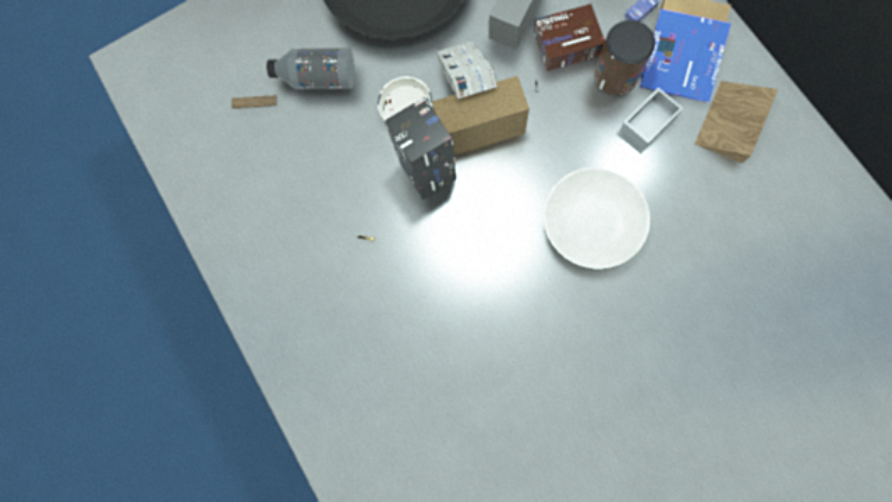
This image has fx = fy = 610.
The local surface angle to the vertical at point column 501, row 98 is 90 deg.
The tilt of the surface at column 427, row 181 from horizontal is 90 deg.
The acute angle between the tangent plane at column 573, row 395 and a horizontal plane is 0 deg.
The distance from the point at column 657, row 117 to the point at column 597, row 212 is 19.2 cm.
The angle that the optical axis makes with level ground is 77 deg.
